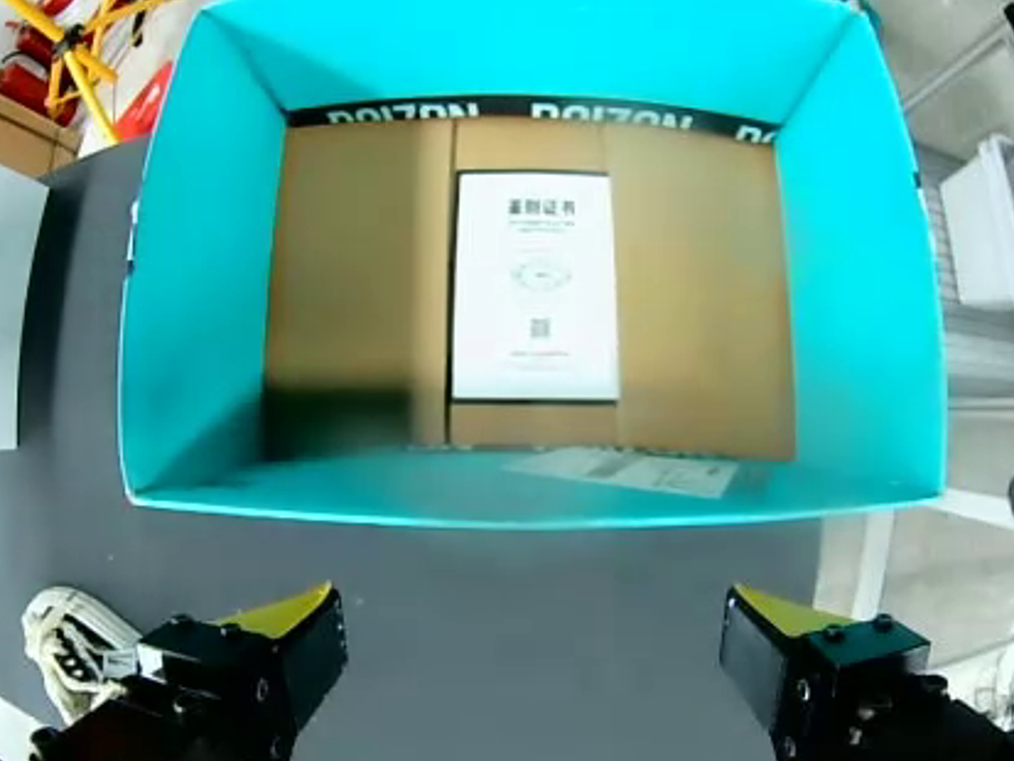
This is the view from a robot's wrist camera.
Give your best guess for how wide the white card near (536, 288) is. Measure in centimeters.
Answer:
10.9 centimetres
For my depth test, please say which of the white card near (536, 288) and the shoebox near (192, 254) is the farther object.
Answer:
the white card
